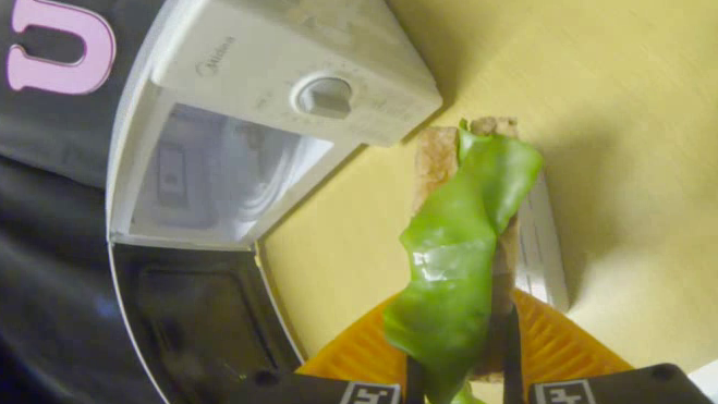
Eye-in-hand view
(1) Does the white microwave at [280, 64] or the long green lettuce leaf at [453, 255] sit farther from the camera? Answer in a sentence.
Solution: Between the long green lettuce leaf at [453, 255] and the white microwave at [280, 64], the one that lies farther from the camera is the white microwave.
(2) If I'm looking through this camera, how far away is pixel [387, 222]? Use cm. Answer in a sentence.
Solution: Relative to the camera, pixel [387, 222] sits at a depth of 37.5 cm.
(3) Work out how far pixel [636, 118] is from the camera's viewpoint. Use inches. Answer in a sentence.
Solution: Pixel [636, 118] appears at a camera distance of 7.7 in.
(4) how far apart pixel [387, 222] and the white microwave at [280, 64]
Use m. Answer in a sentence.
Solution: The Euclidean distance from pixel [387, 222] to the white microwave at [280, 64] measures 0.221 m.
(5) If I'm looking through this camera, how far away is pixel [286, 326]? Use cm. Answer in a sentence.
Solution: The camera sees pixel [286, 326] at a depth of 51.0 cm.
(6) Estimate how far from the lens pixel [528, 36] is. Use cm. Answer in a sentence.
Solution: From the viewpoint of this photo, pixel [528, 36] is 25.9 cm away.
